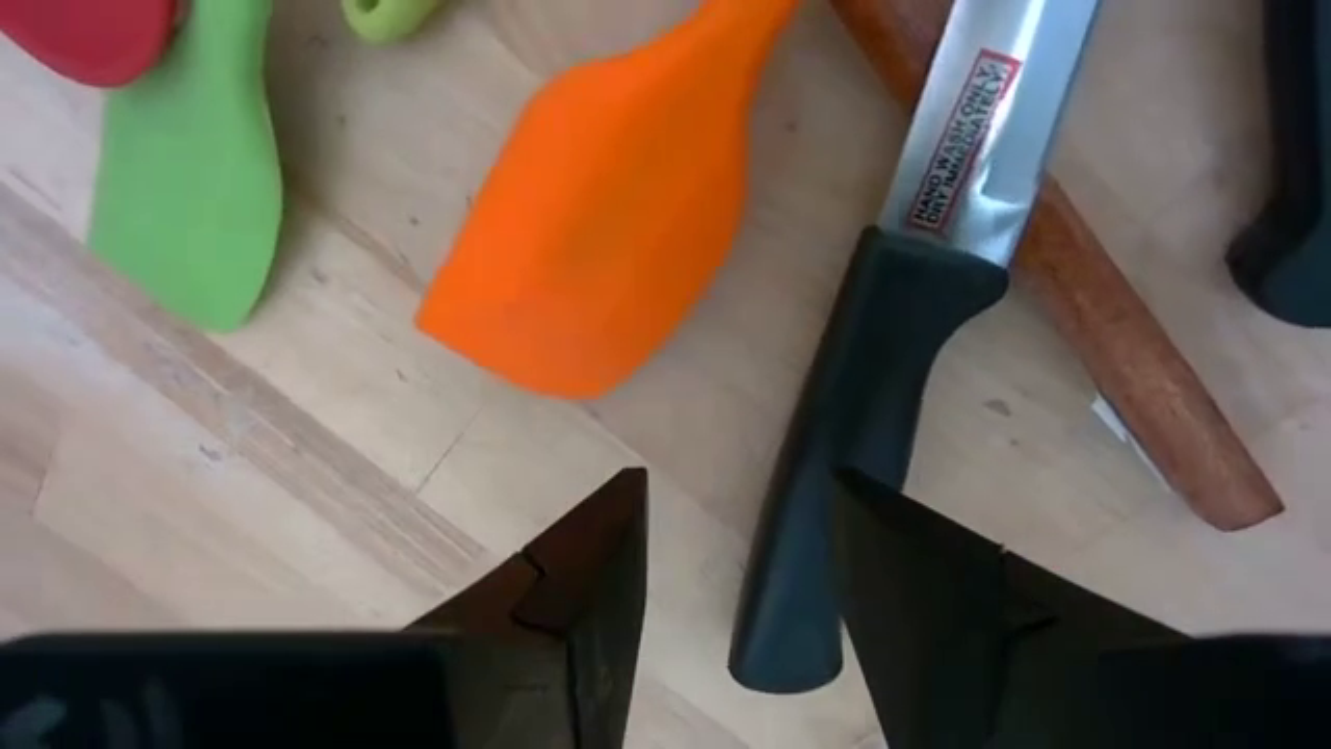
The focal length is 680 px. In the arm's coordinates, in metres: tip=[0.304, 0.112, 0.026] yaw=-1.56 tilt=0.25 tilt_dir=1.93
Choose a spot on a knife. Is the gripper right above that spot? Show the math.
Knife: at (884, 385)
Spot straight below the gripper: (755, 417)
Offset right in the picture ≈ 0.022 m
Offset up in the picture ≈ 0.015 m
Picture right, in the arm's axes = (cos(yaw), sin(yaw)) = (cos(-1.56), sin(-1.56)) = (0.011, -1.000)
Picture up, in the arm's axes = (-sin(yaw), cos(yaw)) = (1.000, 0.011)
Move = offset right × picture right + offset up × picture up = 0.022 × (0.011, -1.000) + 0.015 × (1.000, 0.011) = (0.015, -0.022) m
Goal = tip + move = (0.304, 0.112) + (0.015, -0.022) = (0.319, 0.090) m
Length of the move = √(0.015² + (-0.022)²) = 0.027 m
Lined up (within 0.02 m)? 0.027 ≥ 0.02, so no
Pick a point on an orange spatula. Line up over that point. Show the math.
Orange spatula: at (606, 217)
Spot straight below the gripper: (755, 417)
Offset right in the picture ≈ -0.024 m
Offset up in the picture ≈ 0.041 m
Picture right, in the arm's axes = (cos(yaw), sin(yaw)) = (cos(-1.56), sin(-1.56)) = (0.011, -1.000)
Picture up, in the arm's axes = (-sin(yaw), cos(yaw)) = (1.000, 0.011)
Move = offset right × picture right + offset up × picture up = -0.024 × (0.011, -1.000) + 0.041 × (1.000, 0.011) = (0.041, 0.024) m
Goal = tip + move = (0.304, 0.112) + (0.041, 0.024) = (0.345, 0.136) m
Length of the move = √(0.041² + 0.024²) = 0.048 m
Lined up before moving (within 0.02 m)? 0.048 ≥ 0.02, so no
